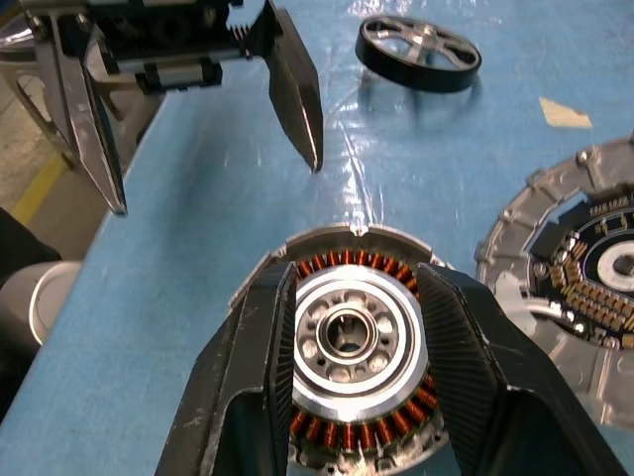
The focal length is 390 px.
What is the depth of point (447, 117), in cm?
26.0
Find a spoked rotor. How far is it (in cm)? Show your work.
Location: (419, 55)
Endpoints: (359, 35), (474, 73)
Size in pixels = sqrt((474 - 359)^2 + (73 - 35)^2) = 121 px
Actual size: about 7.7 cm
Distance = focal length * actual size / size in pixels = 390 * 7.7 / 121 = 24.8 cm
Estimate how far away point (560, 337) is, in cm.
11.7
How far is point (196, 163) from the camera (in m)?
0.257
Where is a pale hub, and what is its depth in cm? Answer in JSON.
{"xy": [350, 333], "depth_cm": 14.7}
